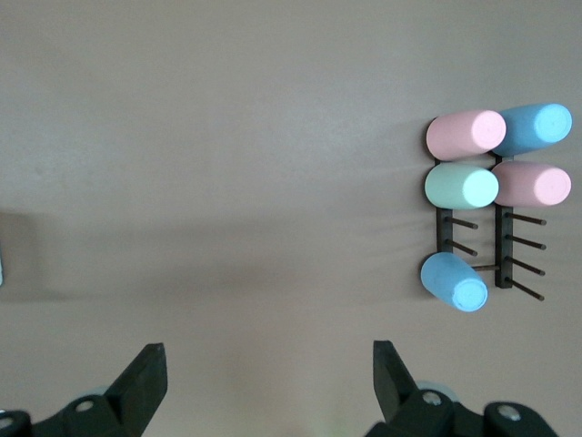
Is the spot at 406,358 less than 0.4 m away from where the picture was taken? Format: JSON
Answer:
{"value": false}
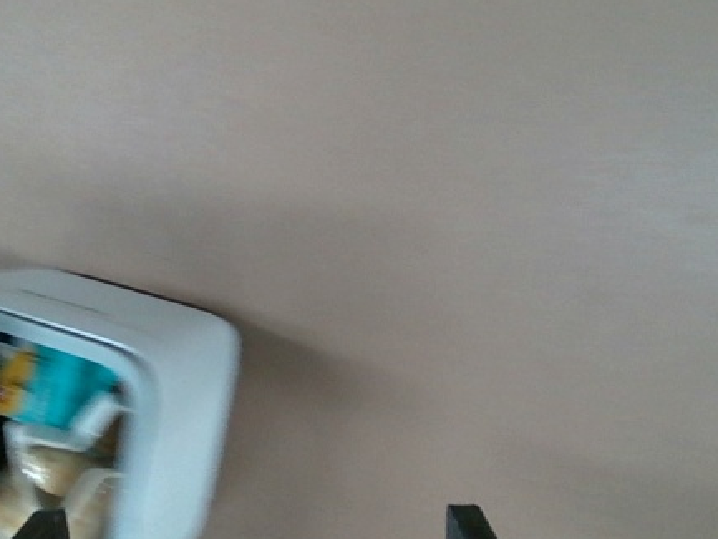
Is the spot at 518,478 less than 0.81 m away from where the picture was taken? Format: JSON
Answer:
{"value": true}
